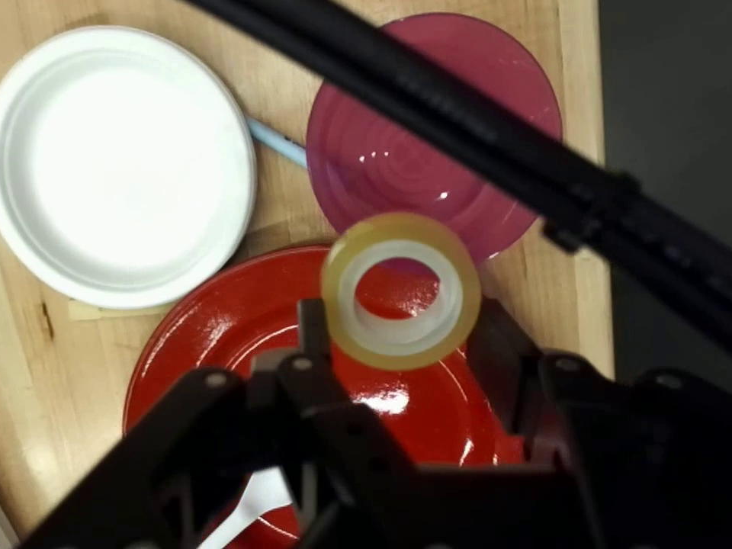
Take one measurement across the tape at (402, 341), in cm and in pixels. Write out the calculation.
Real size: about 5.0 cm
Edges: (385, 214), (416, 368)
Apparent size = sqrt((416 - 385)^2 + (368 - 214)^2) = 157 px
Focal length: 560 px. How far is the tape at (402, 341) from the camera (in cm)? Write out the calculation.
Distance = focal length * real size / apparent size = 560 * 5.0 / 157 = 17.8 cm
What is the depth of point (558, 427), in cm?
9.9
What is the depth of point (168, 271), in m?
0.329
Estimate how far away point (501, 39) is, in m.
0.246
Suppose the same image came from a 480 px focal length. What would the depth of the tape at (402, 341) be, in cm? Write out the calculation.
Distance = focal length * real size / apparent size = 480 * 5.0 / 157 = 15.3 cm
